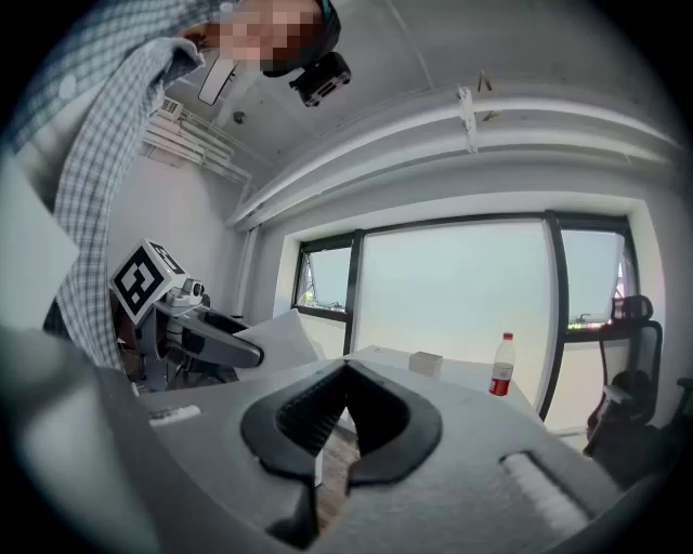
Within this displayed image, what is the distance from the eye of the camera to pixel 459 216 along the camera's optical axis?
1150mm

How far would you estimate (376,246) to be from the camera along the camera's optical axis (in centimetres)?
161.0

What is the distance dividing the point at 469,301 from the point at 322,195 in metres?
1.58

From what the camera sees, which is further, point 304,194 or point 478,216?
point 304,194

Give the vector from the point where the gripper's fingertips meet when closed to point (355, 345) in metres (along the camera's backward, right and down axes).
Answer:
(-1.367, 0.071, 0.621)

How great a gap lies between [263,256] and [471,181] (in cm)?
245.5

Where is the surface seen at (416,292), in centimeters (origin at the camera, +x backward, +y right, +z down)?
(-131.3, 56.5, 15.3)

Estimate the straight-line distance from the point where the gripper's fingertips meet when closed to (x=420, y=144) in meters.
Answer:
1.17

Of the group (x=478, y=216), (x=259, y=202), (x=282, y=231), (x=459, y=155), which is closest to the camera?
(x=459, y=155)

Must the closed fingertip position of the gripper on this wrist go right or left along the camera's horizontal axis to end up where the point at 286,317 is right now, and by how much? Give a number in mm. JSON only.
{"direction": "left", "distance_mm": 71}

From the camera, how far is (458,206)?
1021 millimetres

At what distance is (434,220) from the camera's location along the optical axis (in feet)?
4.14

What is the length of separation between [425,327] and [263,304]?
6.001 feet

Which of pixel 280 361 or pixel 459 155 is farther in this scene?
pixel 459 155

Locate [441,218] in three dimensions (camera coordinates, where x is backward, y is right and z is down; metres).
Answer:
(-1.228, 0.772, -0.474)

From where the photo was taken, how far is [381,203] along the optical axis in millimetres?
1239

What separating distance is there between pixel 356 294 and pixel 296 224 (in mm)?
1099

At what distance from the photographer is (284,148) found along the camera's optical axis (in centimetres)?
204.3

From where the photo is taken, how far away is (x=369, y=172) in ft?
3.55

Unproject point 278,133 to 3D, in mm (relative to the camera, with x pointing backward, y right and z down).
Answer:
(-1765, -979, -1972)

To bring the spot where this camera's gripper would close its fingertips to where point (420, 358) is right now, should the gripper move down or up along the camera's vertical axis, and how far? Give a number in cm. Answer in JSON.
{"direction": "down", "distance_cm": 33.8}

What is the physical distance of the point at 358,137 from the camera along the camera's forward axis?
813 millimetres

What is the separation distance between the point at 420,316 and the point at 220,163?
315.7 cm

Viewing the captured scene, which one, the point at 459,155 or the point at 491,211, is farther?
the point at 491,211

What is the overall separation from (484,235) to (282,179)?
174.6 cm

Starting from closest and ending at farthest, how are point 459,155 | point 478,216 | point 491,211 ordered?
point 459,155 < point 491,211 < point 478,216

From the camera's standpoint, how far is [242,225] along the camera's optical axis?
211.3 cm
